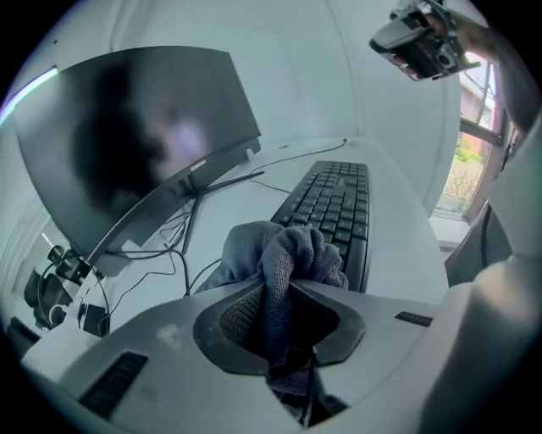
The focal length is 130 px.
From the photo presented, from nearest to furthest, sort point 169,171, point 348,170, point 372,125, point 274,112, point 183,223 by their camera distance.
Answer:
point 169,171
point 348,170
point 183,223
point 372,125
point 274,112

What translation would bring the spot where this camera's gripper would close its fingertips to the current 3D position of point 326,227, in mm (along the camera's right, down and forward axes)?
(59, -38, 43)

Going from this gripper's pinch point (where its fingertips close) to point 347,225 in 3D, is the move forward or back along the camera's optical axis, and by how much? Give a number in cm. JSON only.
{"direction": "forward", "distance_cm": 3.9}

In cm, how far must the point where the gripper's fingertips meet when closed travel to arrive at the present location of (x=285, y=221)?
8.1

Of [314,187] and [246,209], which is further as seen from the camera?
[246,209]

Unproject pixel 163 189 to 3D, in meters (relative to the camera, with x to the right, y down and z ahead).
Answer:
(-0.226, -0.054, 0.213)

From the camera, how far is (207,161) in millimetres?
296

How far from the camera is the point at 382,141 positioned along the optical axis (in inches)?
19.99

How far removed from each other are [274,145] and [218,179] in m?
0.478

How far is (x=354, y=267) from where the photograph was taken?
110 millimetres

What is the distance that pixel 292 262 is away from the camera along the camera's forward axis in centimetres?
10.0

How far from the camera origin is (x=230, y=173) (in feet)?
1.662

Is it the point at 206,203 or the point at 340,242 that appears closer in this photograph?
the point at 340,242

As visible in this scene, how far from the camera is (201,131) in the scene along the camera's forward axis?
266 mm

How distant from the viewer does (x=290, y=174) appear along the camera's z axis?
1.170 feet

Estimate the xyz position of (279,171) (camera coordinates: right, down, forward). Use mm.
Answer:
(22, -139, 391)

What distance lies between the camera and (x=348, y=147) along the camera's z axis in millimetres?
445

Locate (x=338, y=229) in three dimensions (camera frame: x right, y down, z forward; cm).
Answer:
(8.1, 1.7, 14.8)

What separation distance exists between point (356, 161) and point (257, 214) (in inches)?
13.13

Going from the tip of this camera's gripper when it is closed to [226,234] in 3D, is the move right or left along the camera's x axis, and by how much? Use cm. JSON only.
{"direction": "left", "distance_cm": 9.5}

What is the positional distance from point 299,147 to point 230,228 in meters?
0.525

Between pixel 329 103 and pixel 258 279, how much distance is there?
841 mm

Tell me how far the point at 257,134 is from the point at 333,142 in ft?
1.169

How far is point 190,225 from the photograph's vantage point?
0.269 metres

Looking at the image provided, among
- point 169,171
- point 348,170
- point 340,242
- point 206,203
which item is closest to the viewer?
point 340,242

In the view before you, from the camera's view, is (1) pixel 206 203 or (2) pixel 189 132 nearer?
(2) pixel 189 132

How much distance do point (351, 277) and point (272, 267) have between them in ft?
0.254
